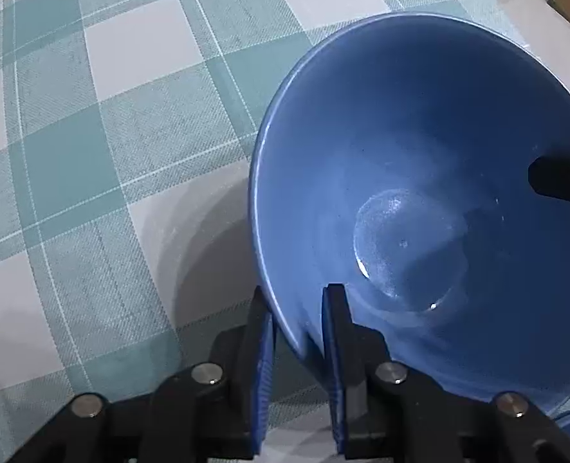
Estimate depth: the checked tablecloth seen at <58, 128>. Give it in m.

Looks like 0.22 metres.

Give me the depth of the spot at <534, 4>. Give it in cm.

Roughly 88 centimetres from the viewpoint.

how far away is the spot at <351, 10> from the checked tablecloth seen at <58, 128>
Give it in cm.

About 23 centimetres, straight-line.

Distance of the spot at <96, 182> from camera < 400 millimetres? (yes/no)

Yes

